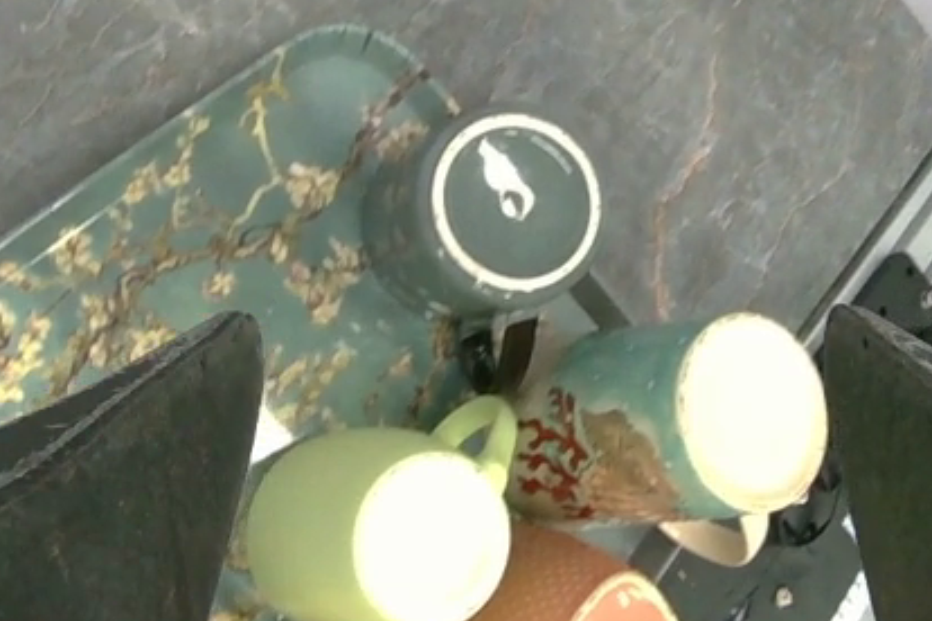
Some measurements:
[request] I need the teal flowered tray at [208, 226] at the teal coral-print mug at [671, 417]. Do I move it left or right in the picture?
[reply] right
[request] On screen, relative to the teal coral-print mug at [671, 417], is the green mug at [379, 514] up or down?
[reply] down
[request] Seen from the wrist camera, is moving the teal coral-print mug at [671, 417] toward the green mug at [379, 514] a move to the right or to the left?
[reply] left
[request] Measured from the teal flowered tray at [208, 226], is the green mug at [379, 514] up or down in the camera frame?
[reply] down
